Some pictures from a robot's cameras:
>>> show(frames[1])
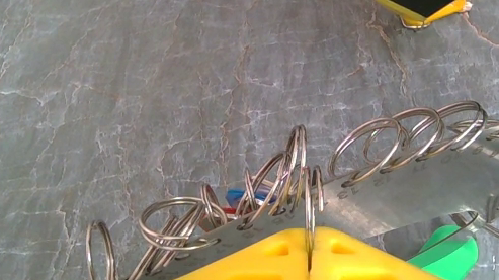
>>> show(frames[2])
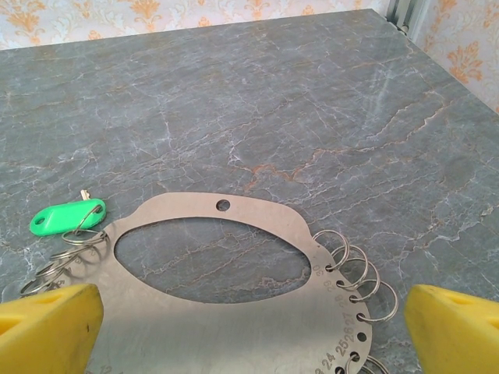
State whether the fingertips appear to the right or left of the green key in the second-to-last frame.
Left.
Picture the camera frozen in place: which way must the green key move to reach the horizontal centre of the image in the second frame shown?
Right.
